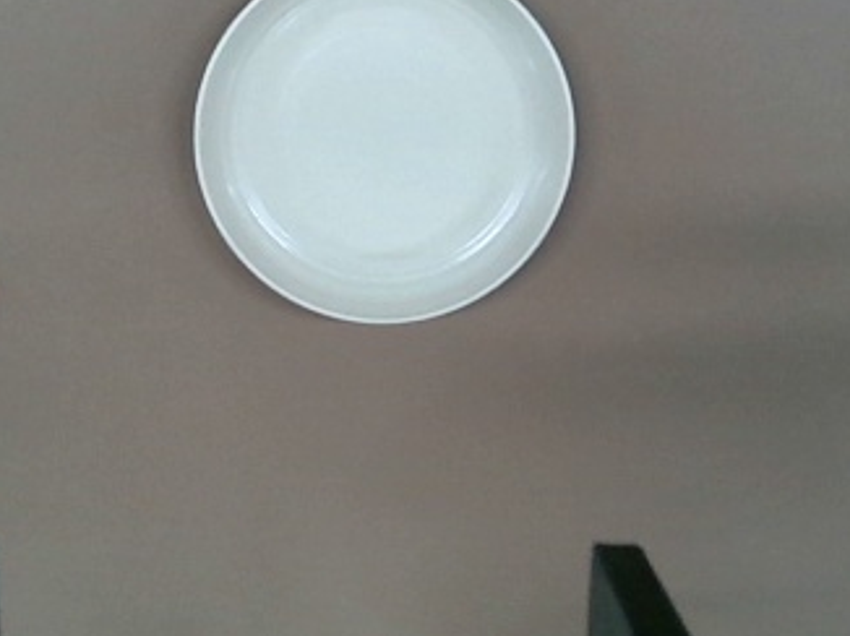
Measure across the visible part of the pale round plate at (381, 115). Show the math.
Physical size ≈ 19.7 cm
Opposite edges: (196, 135), (572, 135)
Apparent size = 572 − 196 = 376 px
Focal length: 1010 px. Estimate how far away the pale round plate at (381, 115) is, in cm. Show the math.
Depth = focal length × physical size ÷ apparent size = 1010 × 19.7 ÷ 376 = 52.9 cm
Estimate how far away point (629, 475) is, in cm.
59.1
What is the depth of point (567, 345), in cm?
57.5
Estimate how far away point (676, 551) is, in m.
0.601
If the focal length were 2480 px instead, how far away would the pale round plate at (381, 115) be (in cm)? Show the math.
Depth = focal length × physical size ÷ apparent size = 2480 × 19.7 ÷ 376 = 129.9 cm
